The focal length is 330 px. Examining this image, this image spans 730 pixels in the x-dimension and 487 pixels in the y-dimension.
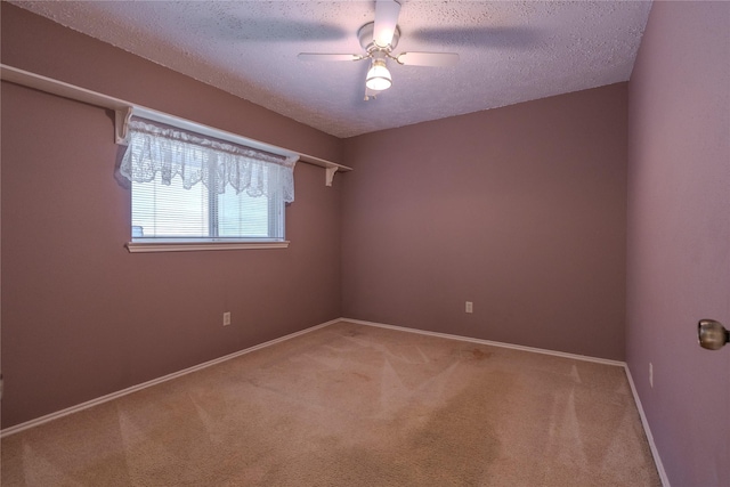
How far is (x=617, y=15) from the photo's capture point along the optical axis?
1938 millimetres

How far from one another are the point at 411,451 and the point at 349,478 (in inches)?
14.0

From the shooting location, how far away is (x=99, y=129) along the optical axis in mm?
2201

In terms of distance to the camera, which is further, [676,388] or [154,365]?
[154,365]

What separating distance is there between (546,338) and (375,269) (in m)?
1.96

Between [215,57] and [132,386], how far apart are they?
7.95ft

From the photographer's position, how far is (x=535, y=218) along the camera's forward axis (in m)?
3.18

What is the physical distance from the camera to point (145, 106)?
7.75 ft

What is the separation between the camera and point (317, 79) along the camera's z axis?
107 inches

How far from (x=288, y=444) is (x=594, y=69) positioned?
11.0 ft

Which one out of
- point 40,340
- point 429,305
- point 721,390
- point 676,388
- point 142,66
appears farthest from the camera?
point 429,305

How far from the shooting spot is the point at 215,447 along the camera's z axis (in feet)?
5.59

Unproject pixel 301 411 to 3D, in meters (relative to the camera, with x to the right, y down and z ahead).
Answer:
(-0.40, 1.05, 2.07)

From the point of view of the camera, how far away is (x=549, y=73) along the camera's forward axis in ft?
8.71

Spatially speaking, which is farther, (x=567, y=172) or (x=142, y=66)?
(x=567, y=172)

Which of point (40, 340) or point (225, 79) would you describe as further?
point (225, 79)

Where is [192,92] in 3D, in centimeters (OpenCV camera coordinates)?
(-140, -122, 269)

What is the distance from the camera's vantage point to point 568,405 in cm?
214

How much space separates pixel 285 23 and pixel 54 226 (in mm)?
1866

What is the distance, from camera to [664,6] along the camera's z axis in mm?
1555

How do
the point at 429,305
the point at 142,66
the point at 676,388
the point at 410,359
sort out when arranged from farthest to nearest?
the point at 429,305 → the point at 410,359 → the point at 142,66 → the point at 676,388

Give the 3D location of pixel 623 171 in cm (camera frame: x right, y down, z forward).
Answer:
(217, -60, 279)

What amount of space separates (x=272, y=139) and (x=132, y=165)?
1.37 meters
